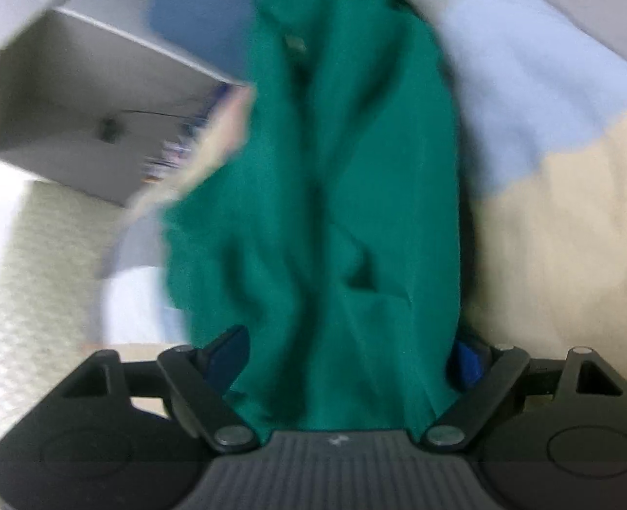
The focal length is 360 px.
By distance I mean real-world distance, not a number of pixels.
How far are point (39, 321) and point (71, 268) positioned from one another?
8.20 inches

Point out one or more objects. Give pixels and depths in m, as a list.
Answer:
- pale blue cloth (530, 80): 0.176 m

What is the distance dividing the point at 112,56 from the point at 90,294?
0.903 meters

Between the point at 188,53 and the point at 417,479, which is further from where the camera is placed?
the point at 188,53

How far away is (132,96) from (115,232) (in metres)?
0.598

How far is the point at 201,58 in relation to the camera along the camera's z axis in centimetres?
120.2

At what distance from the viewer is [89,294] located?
95.0cm

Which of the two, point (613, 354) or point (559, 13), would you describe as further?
point (559, 13)

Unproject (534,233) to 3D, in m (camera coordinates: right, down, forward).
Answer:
(0.128, -0.012, 0.181)

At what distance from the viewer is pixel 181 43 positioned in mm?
1138

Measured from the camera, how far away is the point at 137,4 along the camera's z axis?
1.162m

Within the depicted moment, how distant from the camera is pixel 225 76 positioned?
1.278m

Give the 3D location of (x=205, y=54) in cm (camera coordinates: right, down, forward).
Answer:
(-43.1, -76.6, 119.0)

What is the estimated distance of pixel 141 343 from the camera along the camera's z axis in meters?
0.671

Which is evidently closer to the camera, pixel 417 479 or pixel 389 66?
pixel 417 479

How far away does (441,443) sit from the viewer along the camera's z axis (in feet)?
0.179

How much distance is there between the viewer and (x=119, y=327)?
27.51 inches

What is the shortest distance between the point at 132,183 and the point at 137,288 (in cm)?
78.2
